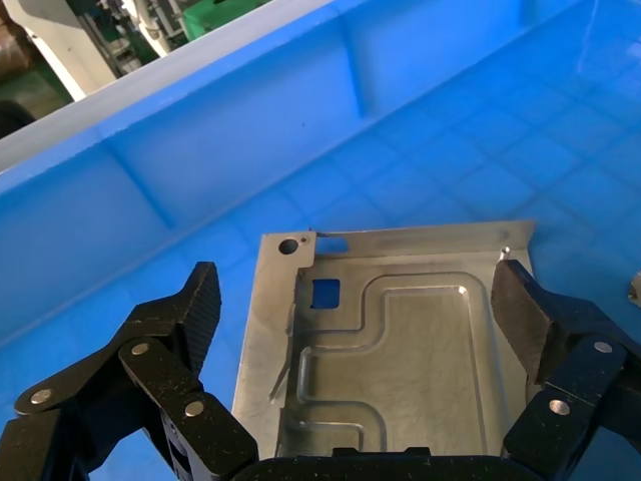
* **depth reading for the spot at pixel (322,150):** 11.1 in
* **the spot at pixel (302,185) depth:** 10.7 in
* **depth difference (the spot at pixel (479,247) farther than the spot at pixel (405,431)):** 1.5 in
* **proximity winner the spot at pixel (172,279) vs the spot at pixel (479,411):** The spot at pixel (479,411)
